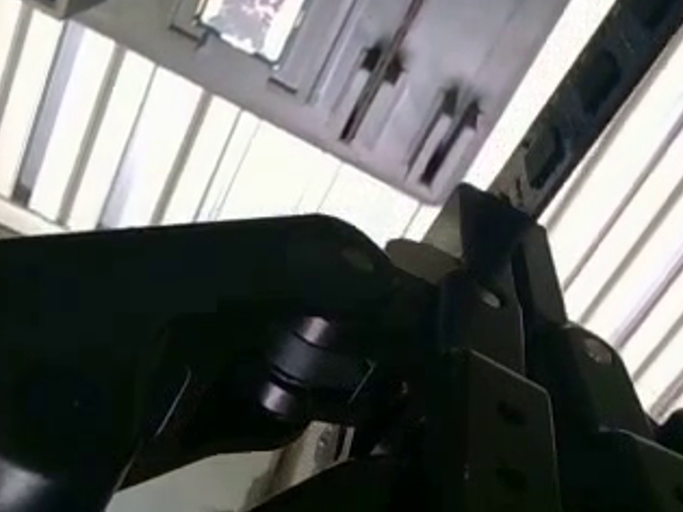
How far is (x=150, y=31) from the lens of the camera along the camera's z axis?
0.354m

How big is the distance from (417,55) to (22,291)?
0.892 feet

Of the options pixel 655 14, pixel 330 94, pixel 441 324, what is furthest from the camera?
pixel 330 94

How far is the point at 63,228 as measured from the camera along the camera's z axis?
420 millimetres

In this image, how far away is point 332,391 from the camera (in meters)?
0.109

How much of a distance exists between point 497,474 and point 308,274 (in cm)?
3.7

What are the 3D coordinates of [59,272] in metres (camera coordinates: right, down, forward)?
(-0.028, 0.002, 0.089)

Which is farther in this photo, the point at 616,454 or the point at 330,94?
the point at 330,94

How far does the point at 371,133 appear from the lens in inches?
13.88

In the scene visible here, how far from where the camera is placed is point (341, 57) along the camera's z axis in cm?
34.1

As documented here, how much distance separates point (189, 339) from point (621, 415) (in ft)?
0.180

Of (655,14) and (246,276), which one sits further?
(655,14)

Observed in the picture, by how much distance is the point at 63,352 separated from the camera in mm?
81

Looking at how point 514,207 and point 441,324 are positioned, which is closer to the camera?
point 441,324

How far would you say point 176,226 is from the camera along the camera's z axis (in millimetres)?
103

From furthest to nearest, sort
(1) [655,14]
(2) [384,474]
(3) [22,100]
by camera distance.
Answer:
(3) [22,100], (1) [655,14], (2) [384,474]

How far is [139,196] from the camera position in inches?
15.80

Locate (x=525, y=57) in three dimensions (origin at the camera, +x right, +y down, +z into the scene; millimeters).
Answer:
(72, -77, 329)

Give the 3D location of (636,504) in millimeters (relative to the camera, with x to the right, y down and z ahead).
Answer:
(30, 26, 84)

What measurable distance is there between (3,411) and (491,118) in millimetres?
292

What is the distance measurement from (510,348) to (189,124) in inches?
11.53

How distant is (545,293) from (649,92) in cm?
23.6

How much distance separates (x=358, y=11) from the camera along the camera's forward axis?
1.087ft
